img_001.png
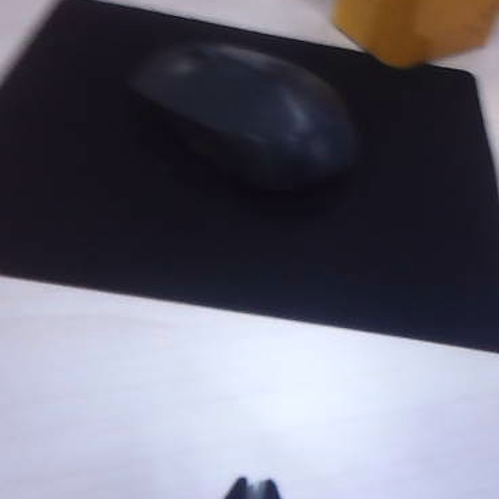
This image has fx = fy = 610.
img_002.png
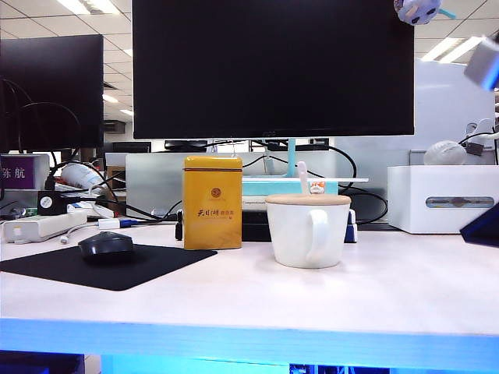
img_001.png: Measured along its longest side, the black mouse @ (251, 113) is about 8.9 cm.
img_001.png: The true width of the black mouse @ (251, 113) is 5.2 cm.
